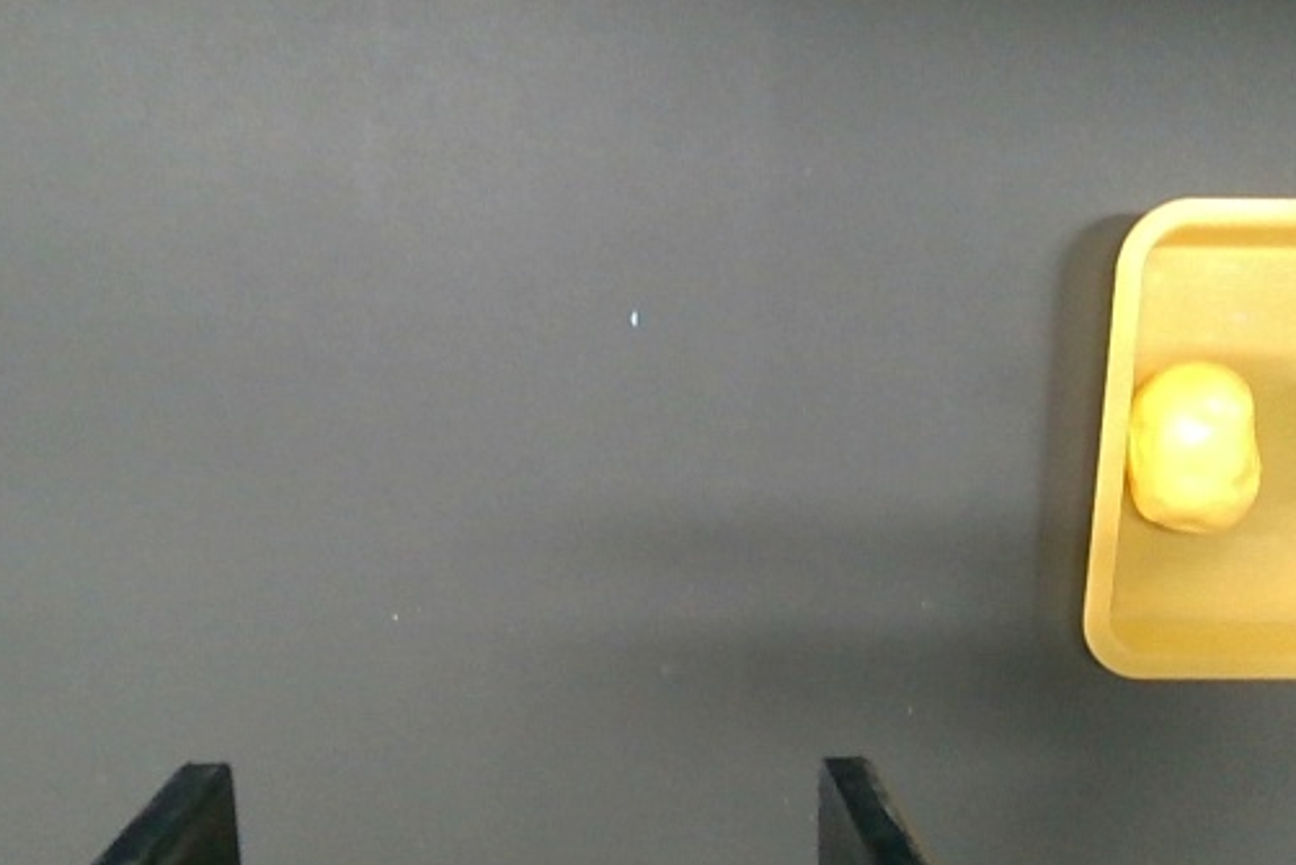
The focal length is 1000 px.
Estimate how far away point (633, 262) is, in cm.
54.8
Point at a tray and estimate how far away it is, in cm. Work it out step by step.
Position in the image: (1289, 293)
Opposite edges: (1248, 200), (1248, 677)
Span in pixels = 677 − 200 = 477 px
True span ≈ 26.6 cm
Depth = focal length × true span / span in pixels = 1000 × 26.6 / 477 = 55.8 cm
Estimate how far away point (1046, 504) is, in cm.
57.2
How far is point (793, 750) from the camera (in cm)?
59.8
